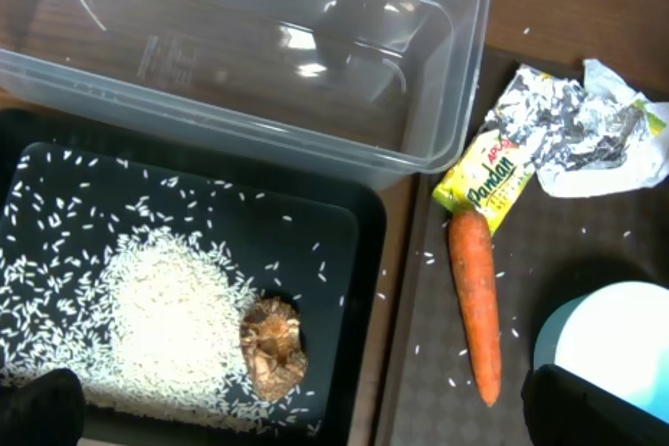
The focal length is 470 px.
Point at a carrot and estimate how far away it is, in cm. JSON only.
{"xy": [469, 233], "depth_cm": 32.2}
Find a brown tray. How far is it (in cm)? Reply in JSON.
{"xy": [566, 252], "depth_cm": 35.5}
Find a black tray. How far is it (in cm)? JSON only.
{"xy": [335, 209], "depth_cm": 34.3}
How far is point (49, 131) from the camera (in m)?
0.32
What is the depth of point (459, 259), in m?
0.33
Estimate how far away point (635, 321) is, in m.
0.33
